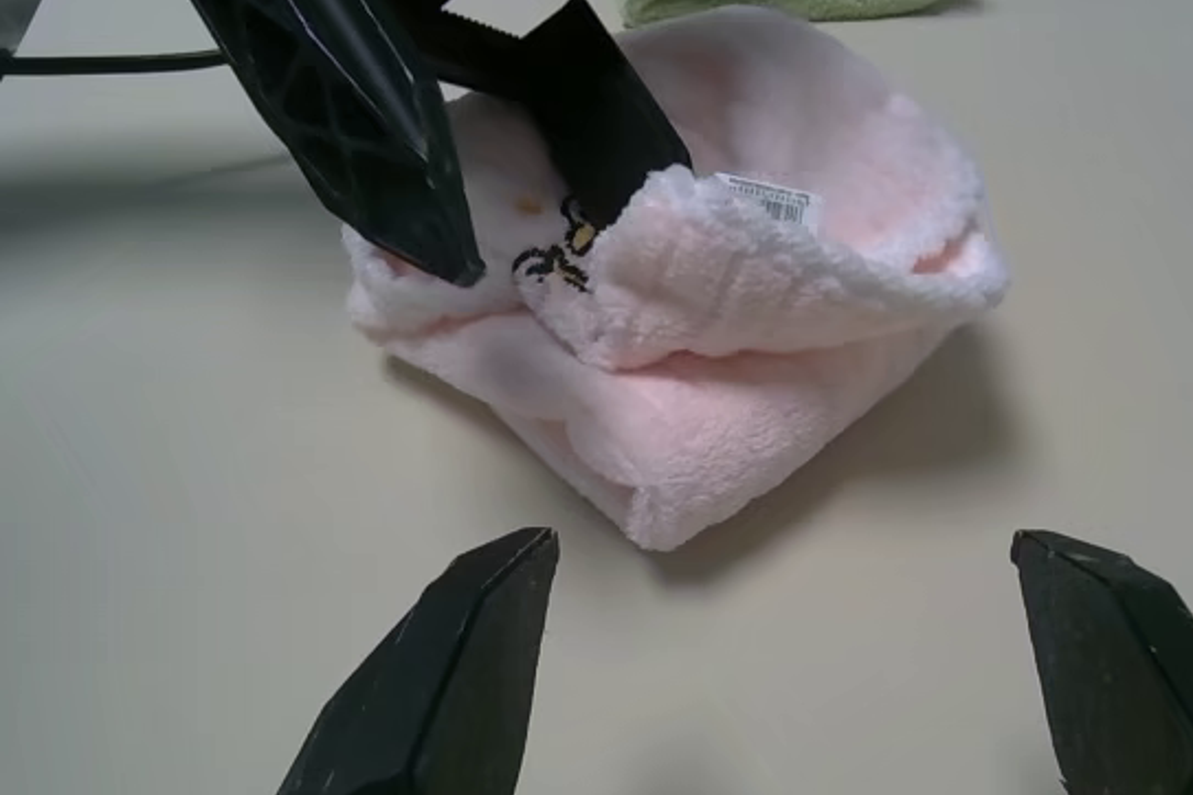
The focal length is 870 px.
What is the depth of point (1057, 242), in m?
0.306
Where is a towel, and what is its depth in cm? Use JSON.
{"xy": [675, 354], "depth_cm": 20.2}
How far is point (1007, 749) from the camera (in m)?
0.182
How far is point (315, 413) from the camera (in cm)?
23.9
